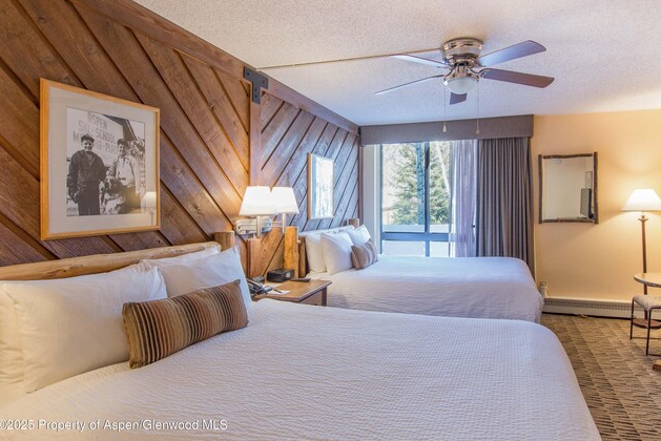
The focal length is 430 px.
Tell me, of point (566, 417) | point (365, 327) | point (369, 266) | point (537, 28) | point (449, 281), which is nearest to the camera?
point (566, 417)

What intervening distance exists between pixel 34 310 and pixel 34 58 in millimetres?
1133

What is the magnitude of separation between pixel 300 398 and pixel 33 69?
1808mm

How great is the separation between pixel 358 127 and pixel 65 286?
4.85 metres

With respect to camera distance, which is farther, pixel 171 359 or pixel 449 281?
pixel 449 281

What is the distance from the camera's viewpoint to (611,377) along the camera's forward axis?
3.32m

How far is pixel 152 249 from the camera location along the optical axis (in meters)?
2.45

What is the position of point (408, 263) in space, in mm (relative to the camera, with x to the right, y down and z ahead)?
(850, 465, 4664)

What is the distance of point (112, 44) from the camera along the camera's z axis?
2.28m

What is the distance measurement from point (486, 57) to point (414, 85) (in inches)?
51.2

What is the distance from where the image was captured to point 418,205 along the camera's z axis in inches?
252

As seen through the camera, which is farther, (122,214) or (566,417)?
(122,214)

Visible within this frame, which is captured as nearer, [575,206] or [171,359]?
[171,359]

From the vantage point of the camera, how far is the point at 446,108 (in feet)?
16.2

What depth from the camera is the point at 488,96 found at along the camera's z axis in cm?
436

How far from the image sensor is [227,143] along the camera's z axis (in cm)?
321

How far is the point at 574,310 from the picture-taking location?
523cm

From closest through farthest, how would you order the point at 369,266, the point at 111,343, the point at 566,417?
the point at 566,417 → the point at 111,343 → the point at 369,266

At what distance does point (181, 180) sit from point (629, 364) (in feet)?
12.6

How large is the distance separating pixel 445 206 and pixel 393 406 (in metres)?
5.11

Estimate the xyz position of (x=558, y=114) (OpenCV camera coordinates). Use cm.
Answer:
(281, -130, 526)

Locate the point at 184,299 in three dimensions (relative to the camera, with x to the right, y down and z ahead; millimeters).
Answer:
(-670, 364, 1966)

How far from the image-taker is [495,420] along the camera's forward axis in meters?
1.29
